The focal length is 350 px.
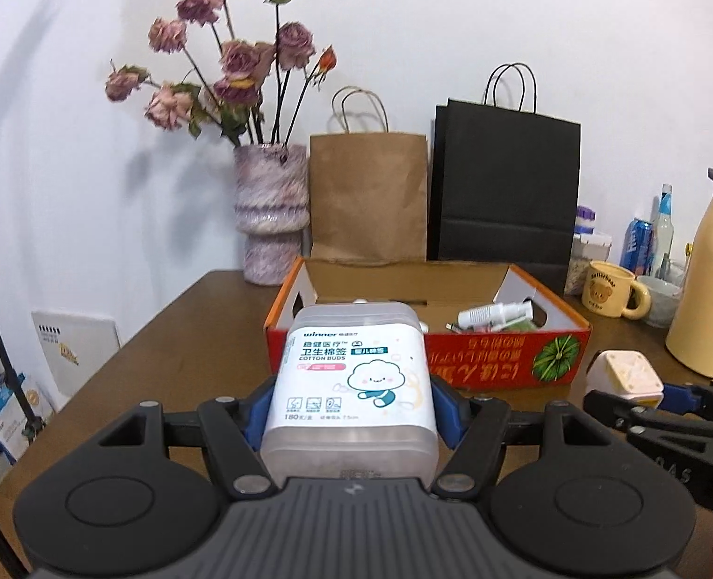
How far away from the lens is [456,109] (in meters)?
0.487

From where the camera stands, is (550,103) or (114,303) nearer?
(550,103)

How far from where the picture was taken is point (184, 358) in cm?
36.8

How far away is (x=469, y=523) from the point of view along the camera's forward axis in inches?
1.84

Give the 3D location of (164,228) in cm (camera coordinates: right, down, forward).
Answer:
(-42.4, -13.6, 68.0)

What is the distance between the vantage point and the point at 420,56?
1.776 ft

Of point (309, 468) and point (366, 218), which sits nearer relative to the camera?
point (309, 468)

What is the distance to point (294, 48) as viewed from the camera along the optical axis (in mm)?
387

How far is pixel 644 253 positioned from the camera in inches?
23.39

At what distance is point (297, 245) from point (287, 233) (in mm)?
36

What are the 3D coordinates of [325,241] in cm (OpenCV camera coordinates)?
(-5.6, -8.7, 62.2)

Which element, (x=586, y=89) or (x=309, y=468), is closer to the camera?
(x=309, y=468)

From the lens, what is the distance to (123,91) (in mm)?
424

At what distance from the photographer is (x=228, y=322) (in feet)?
1.500

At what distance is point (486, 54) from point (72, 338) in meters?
1.284

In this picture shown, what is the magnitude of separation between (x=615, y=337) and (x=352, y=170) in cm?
51.7

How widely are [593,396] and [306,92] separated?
0.641m

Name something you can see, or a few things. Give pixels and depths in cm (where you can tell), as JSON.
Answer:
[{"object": "black paper bag", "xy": [505, 190], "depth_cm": 52.2}, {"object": "brown paper bag", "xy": [369, 197], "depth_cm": 58.1}, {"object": "clear cotton-bud box", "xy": [353, 387]}, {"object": "red cardboard box", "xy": [507, 359], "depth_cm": 31.0}, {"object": "white spray bottle", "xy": [493, 314], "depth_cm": 40.5}]
